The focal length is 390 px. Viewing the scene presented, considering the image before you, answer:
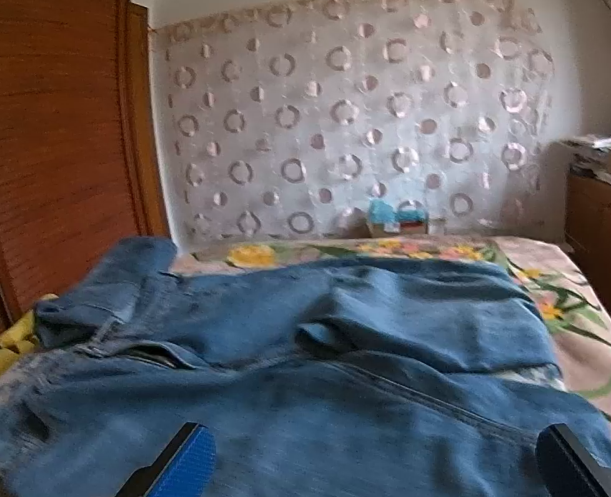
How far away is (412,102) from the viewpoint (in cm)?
194.5

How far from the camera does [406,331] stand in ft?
1.154

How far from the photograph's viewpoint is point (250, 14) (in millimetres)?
1986

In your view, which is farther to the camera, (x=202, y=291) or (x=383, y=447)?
(x=202, y=291)

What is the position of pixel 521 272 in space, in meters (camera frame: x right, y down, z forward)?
(0.638, 0.054, 1.029)

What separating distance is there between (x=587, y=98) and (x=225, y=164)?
83.87 inches

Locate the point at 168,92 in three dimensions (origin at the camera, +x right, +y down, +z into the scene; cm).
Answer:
(-87.2, -98.8, 218.8)

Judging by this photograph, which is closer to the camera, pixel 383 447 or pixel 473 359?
pixel 383 447

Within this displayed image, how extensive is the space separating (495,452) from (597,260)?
6.113 feet

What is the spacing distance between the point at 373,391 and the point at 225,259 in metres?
1.190

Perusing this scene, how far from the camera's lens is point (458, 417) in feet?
0.743

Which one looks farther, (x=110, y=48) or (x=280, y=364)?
(x=110, y=48)

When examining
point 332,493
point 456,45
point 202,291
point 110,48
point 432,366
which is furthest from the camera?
point 456,45

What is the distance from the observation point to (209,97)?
2146 millimetres

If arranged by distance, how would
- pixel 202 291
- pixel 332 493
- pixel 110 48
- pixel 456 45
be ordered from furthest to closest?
pixel 456 45, pixel 110 48, pixel 202 291, pixel 332 493

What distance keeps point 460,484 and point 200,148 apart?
2.304m

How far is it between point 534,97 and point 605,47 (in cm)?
63.7

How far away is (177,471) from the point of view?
0.085m

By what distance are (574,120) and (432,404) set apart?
223.8cm

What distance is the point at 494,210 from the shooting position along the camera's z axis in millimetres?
1993

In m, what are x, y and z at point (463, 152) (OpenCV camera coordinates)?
(0.831, -0.551, 1.959)

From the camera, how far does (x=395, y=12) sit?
1.818 m

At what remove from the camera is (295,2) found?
1916 mm
